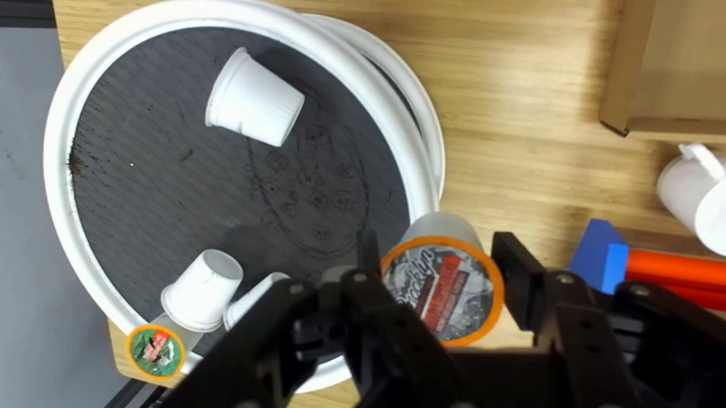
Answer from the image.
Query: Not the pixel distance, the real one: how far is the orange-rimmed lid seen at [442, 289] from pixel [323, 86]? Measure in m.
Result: 0.155 meters
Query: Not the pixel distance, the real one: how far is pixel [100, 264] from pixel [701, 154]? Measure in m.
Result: 0.479 meters
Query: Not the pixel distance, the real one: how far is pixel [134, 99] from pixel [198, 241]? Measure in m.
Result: 0.111 meters
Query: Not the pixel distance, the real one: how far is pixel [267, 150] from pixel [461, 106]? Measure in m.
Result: 0.216 meters
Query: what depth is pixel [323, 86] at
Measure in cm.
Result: 25.9 centimeters
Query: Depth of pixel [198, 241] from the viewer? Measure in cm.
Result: 32.2 centimeters
